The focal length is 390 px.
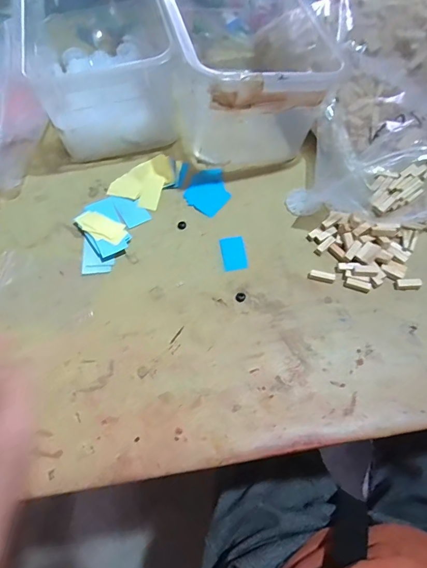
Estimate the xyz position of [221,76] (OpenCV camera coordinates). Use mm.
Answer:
(8, -195, 363)

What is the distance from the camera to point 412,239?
0.431 meters

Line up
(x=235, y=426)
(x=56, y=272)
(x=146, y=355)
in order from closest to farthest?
1. (x=235, y=426)
2. (x=146, y=355)
3. (x=56, y=272)

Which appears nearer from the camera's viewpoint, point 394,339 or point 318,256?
point 394,339

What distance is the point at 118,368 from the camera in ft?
1.215

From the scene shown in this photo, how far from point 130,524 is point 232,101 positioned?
958 mm

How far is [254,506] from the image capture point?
0.459 meters

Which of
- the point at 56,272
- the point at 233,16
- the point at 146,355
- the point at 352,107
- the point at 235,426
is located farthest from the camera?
the point at 233,16

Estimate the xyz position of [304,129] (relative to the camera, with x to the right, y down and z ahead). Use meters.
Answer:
(0.116, -0.197, 0.492)

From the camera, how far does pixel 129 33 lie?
2.014 ft

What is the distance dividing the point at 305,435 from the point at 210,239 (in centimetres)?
23.1

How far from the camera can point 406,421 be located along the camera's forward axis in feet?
1.131

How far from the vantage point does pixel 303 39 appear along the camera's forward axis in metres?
0.490

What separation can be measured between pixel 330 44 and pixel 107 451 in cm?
49.2

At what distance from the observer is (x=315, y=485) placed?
0.537m

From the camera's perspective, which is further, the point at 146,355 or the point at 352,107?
the point at 352,107

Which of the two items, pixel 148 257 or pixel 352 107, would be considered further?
pixel 352 107

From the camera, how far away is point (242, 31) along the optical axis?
0.623 metres

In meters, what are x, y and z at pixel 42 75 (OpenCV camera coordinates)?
(-0.207, -0.253, 0.468)

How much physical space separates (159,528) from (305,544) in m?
0.637

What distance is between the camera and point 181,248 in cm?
43.9

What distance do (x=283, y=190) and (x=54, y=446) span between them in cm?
36.9

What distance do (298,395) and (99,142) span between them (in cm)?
39.9
